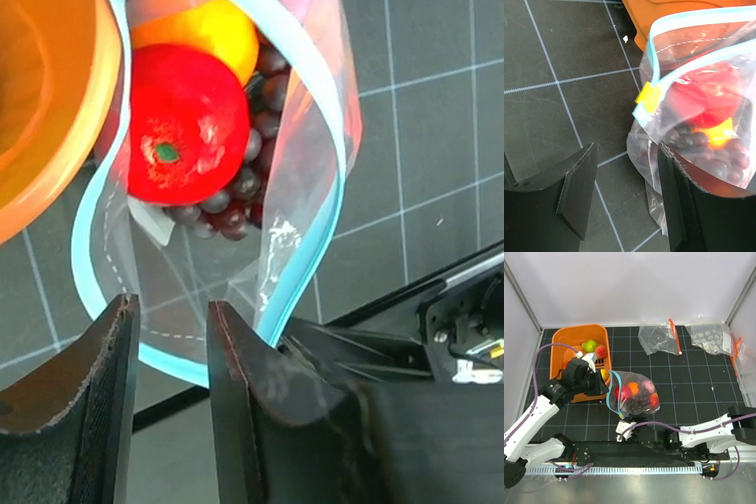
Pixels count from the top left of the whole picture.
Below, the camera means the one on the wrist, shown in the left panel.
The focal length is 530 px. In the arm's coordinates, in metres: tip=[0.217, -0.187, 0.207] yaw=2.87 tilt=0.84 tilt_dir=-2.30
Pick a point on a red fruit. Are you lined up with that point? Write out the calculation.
Red fruit: at (186, 139)
Where the gripper would land, going straight down: (29, 228)
Offset right in the picture ≈ 0.047 m
Offset up in the picture ≈ 0.051 m
Picture right, in the arm's axes = (cos(yaw), sin(yaw)) = (cos(2.87), sin(2.87)) = (-0.963, 0.268)
Picture up, in the arm's axes = (-sin(yaw), cos(yaw)) = (-0.268, -0.963)
Move = offset right * picture right + offset up * picture up = 0.047 * (-0.963, 0.268) + 0.051 * (-0.268, -0.963) = (-0.059, -0.037) m
Goal = tip + move = (0.217, -0.187) + (-0.059, -0.037) = (0.158, -0.224) m
Length of the move = sqrt((-0.059)^2 + (-0.037)^2) = 0.070 m
Lined up (within 0.02 m)? 0.070 >= 0.02, so no
